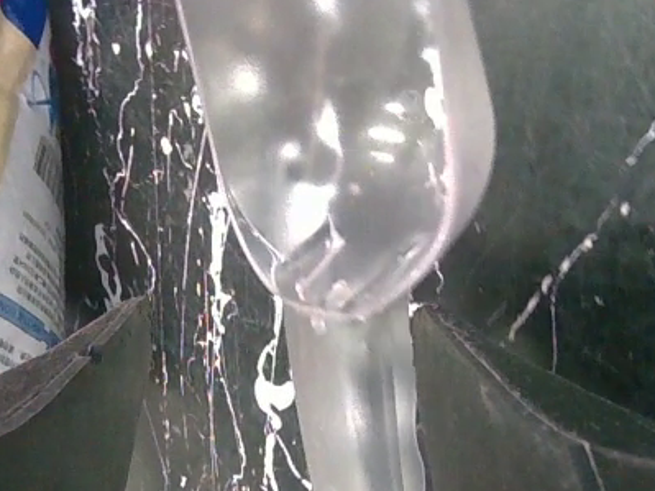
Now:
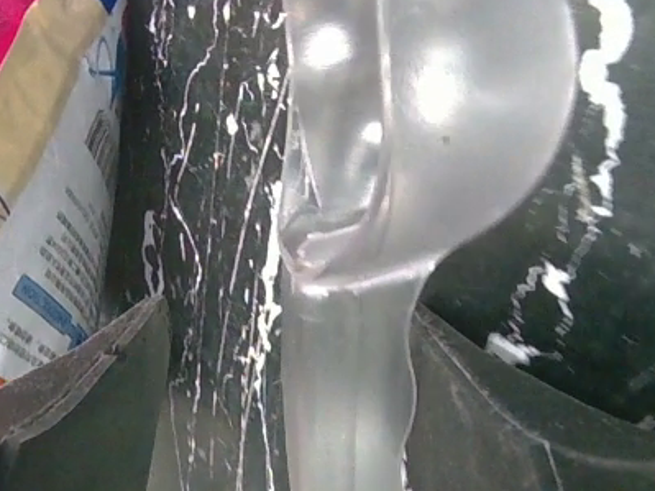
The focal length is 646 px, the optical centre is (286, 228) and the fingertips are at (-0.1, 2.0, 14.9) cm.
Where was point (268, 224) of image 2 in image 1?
[209, 228]
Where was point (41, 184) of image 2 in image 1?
[2, 212]
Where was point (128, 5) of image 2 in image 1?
[53, 38]
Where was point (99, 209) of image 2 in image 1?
[53, 225]
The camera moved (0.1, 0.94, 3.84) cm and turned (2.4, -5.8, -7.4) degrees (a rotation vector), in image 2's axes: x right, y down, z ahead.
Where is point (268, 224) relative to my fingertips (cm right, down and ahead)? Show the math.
Same point in image 1: (209, 228)
Lens distortion: small
Without the rotation = (209, 228) rotated by (-2.4, 5.8, 7.4) degrees = (273, 249)
Disparity in y = 249 - 224 = 25 px
Pixels from centre = 249 - 228 = 21 px
Depth = (focal length * move down - pixels from centre * move ahead) / disparity = (646 * 0.94 - 21 * 3.84) / 25 = (607.24 - 80.64) / 25 = 526.6 / 25 = 21.1 cm
Right of the camera = (x - centre x) * depth / focal length = (268 - 286) * 21.1 / 646 = -0.6 cm
Down from the camera = (y - centre y) * depth / focal length = (224 - 228) * 21.1 / 646 = -0.1 cm
Offset = (right, down, depth) - fingertips = (-0.6, -0.1, 21.1) - (-0.1, 2.0, 14.9) = (-0.5, -2.1, 6.2) cm
Between the fingers? no
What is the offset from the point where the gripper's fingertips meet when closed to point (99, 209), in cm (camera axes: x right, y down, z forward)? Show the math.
Same point in image 1: (53, 225)
Lens distortion: small
Without the rotation = (53, 225) rotated by (-2.4, 5.8, 7.4) degrees = (125, 227)
Disparity in x = 125 - 99 = 26 px
Pixels from centre = 125 - 286 = -161 px
Depth = (focal length * move right - pixels from centre * move ahead) / disparity = (646 * 0.1 - (-161) * 3.84) / 26 = (64.6 - (-618.24)) / 26 = 682.84 / 26 = 26.3 cm
Right of the camera = (x - centre x) * depth / focal length = (99 - 286) * 26.3 / 646 = -7.6 cm
Down from the camera = (y - centre y) * depth / focal length = (209 - 228) * 26.3 / 646 = -0.8 cm
Offset = (right, down, depth) - fingertips = (-7.6, -0.8, 26.3) - (-0.1, 2.0, 14.9) = (-7.5, -2.8, 11.4) cm
Between the fingers? no
